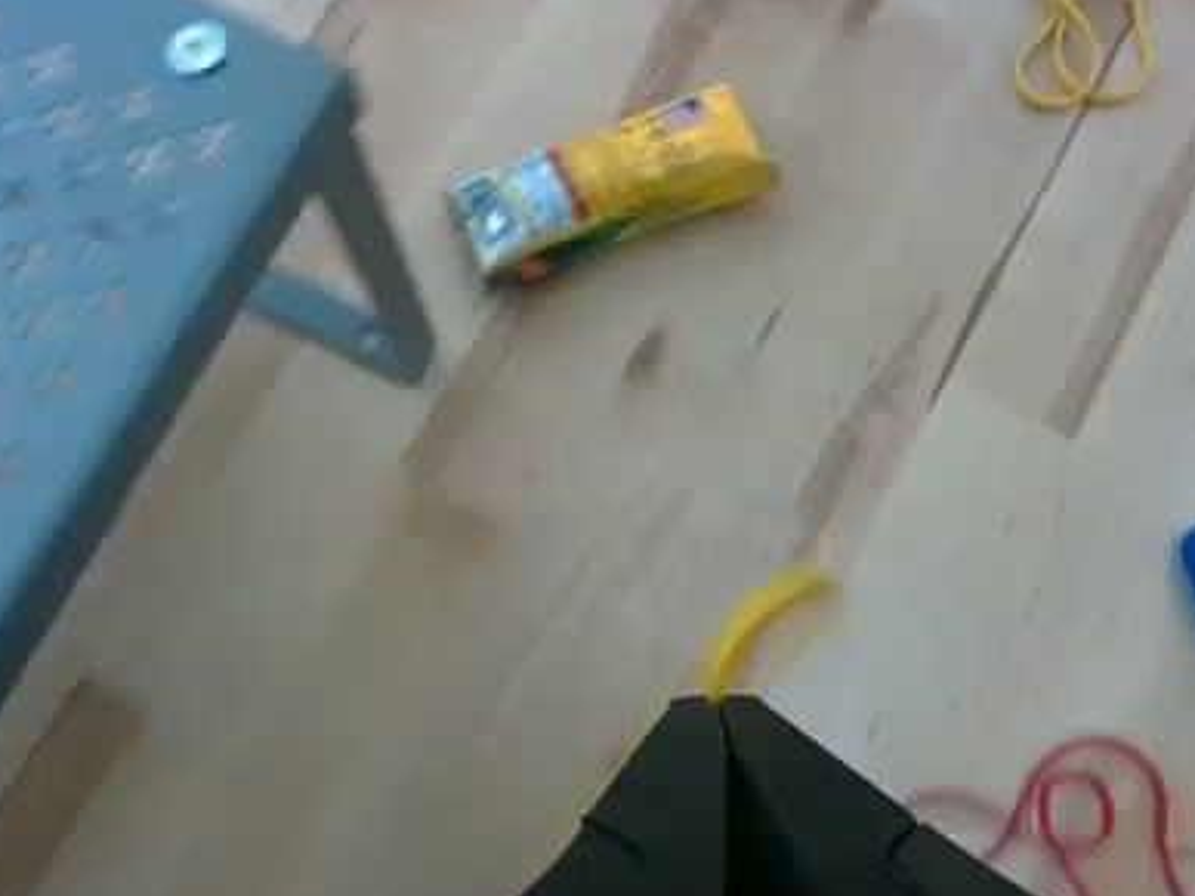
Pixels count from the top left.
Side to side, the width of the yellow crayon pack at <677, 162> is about 3.2 centimetres.
